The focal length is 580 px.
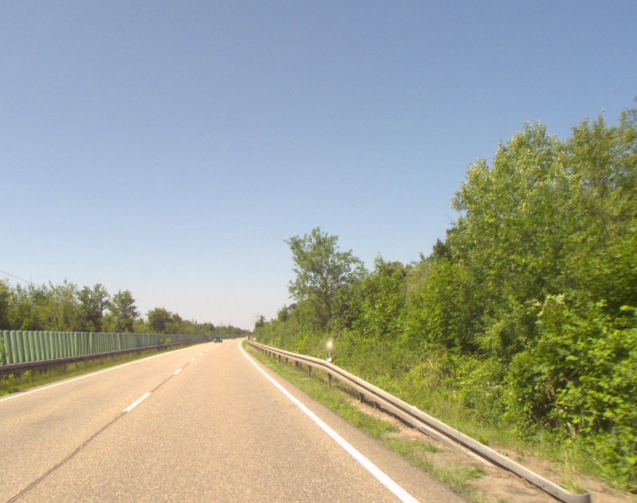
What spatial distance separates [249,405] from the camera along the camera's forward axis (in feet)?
40.7

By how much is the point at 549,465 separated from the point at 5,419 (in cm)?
917

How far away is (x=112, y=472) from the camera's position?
6048 millimetres

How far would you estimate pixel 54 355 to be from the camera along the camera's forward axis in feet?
79.0

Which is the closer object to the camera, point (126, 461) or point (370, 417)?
point (126, 461)

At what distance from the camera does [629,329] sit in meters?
8.86

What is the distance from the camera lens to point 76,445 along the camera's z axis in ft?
24.5

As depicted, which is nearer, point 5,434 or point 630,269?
point 5,434

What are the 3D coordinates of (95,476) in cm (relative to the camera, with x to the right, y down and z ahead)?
(-246, 242, 584)

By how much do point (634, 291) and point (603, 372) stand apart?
164 cm

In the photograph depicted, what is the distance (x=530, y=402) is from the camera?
12700 mm

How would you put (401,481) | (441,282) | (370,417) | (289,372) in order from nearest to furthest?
(401,481)
(370,417)
(441,282)
(289,372)

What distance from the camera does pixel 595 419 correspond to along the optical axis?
394 inches

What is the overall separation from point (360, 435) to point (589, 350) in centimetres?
354

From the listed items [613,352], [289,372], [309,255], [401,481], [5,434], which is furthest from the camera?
[309,255]

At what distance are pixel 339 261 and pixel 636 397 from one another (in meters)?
28.2

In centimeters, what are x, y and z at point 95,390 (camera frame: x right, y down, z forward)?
(-674, 405, 1625)

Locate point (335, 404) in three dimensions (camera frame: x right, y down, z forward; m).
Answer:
(0.28, 3.25, 12.55)

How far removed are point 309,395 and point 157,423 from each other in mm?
5700

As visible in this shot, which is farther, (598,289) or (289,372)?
(289,372)

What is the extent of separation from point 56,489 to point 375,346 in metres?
17.9

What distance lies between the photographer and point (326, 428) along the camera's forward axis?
9.41 m

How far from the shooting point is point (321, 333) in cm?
3625
